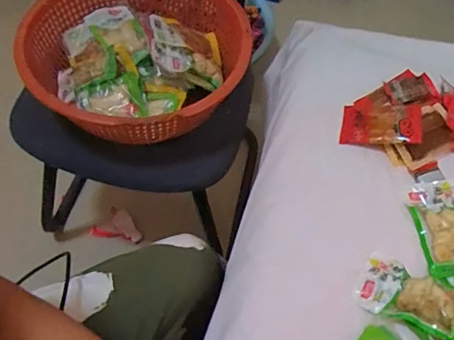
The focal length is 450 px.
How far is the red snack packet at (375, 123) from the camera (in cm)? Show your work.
Edge pixels: (340, 126), (421, 125)
Physical span ≈ 11.5 cm
Span in the image = sqrt((421 - 340)^2 + (126 - 125)^2) = 81 px
Depth = focal length * physical span / span in the image = 450 * 11.5 / 81 = 63.9 cm
